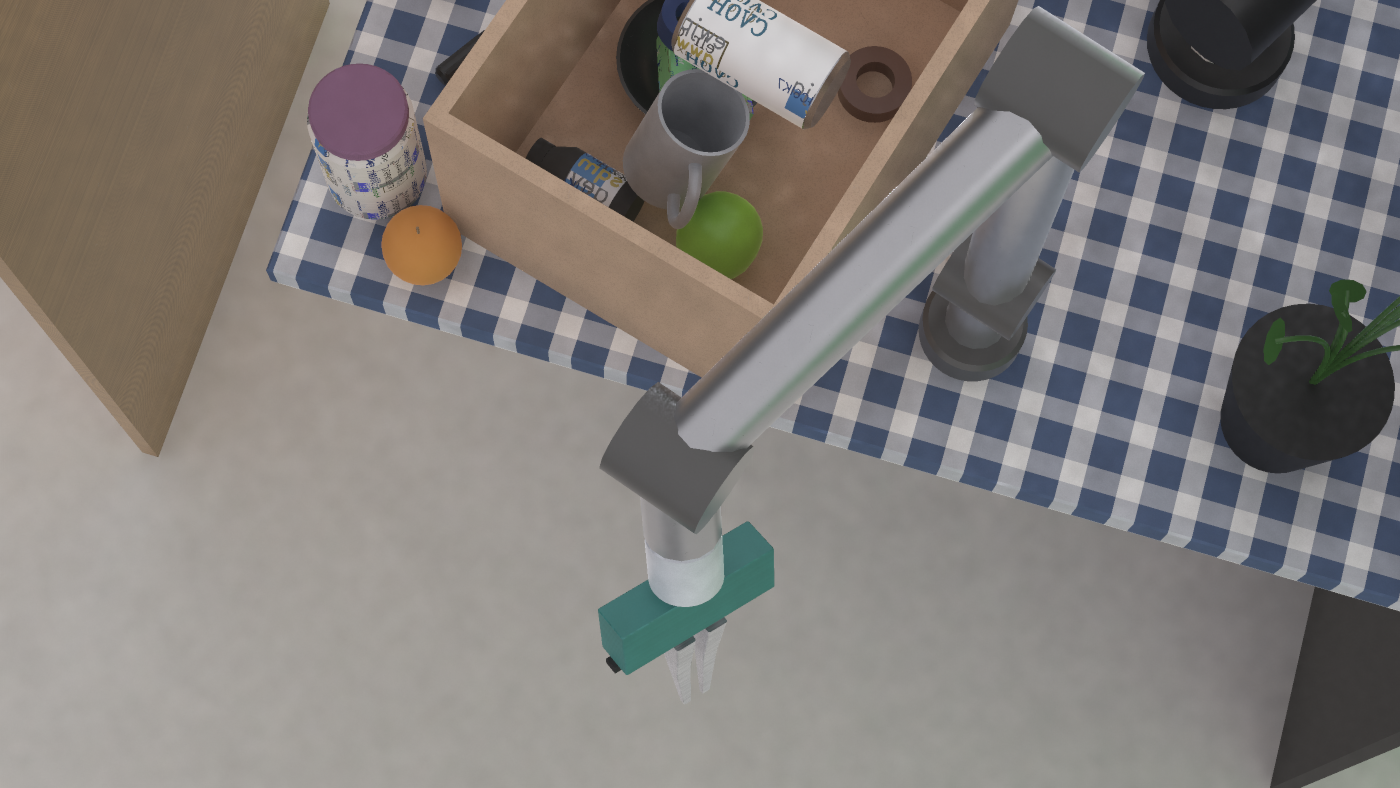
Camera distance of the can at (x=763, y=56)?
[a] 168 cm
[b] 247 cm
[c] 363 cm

[a] 168 cm

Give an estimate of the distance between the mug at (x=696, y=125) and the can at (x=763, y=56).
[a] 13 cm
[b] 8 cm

[a] 13 cm

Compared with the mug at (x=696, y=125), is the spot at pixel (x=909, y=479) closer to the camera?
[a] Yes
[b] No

[b] No

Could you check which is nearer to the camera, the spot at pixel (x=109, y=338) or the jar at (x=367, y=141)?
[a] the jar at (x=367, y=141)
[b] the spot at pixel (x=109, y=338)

[a] the jar at (x=367, y=141)

